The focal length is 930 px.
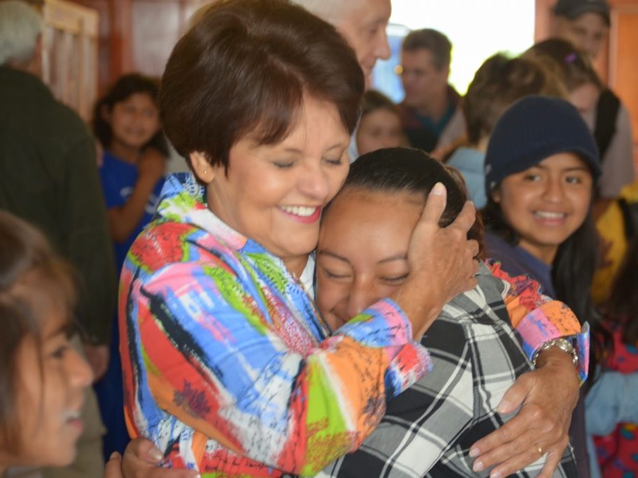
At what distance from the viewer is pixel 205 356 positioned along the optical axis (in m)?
1.27

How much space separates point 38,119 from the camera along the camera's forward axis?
3.53 metres

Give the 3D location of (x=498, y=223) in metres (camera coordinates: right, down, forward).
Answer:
(0.49, -0.04, 2.55)

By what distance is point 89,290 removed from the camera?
3536 mm

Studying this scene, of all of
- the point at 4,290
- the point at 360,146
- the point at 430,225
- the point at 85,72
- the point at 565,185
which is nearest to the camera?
the point at 4,290

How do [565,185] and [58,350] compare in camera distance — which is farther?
[565,185]

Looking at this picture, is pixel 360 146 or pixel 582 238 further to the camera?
pixel 360 146

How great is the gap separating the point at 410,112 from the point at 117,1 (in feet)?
14.6

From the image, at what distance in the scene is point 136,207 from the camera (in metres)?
4.22

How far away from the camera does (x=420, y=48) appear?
4740mm

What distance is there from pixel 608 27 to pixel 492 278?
130 inches

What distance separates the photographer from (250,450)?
1.27m

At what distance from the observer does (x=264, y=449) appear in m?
1.26

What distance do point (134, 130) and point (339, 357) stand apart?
3352 millimetres

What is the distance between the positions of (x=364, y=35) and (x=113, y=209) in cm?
235

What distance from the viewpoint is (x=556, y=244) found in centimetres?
251

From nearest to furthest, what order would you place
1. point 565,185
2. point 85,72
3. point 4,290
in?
point 4,290 → point 565,185 → point 85,72

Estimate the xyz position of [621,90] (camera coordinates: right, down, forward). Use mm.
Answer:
(3077, -1512, 9445)

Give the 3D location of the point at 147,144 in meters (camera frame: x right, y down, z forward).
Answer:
(-0.82, -0.45, 4.45)

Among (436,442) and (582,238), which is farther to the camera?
(582,238)

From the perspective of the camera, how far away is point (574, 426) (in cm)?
222

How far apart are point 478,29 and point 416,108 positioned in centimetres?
516

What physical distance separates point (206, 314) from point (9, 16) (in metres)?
2.76
